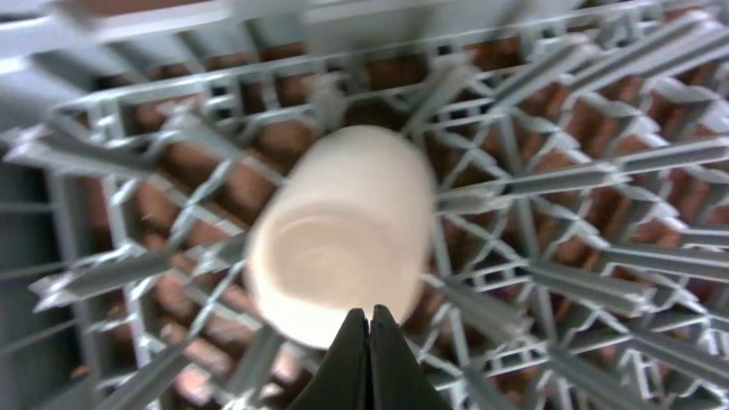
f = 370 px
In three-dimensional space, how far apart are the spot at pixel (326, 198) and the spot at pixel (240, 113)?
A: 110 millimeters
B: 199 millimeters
A
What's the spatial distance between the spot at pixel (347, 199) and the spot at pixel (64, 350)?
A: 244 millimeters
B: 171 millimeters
B
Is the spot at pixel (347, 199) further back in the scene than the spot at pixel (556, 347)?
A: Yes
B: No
B
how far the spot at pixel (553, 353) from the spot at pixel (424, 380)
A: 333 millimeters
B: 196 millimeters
B
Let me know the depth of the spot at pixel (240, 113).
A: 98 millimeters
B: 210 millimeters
B
